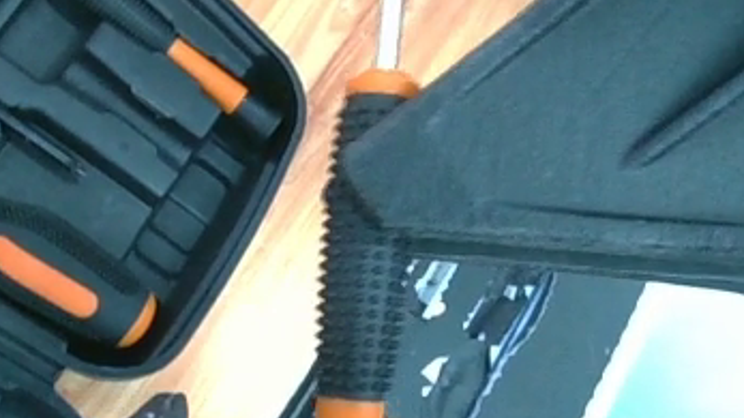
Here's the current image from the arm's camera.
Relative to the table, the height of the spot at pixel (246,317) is 0.000 m.
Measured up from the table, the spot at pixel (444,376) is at 0.000 m.
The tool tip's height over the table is 0.170 m.
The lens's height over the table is 0.307 m.
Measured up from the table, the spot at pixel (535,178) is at 0.225 m.
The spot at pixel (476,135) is 0.222 m above the table.
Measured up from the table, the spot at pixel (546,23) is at 0.229 m.
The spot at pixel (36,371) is 0.031 m above the table.
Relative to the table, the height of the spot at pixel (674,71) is 0.235 m.
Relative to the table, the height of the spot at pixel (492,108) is 0.223 m.
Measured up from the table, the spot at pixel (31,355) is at 0.031 m.
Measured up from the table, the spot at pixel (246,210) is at 0.028 m.
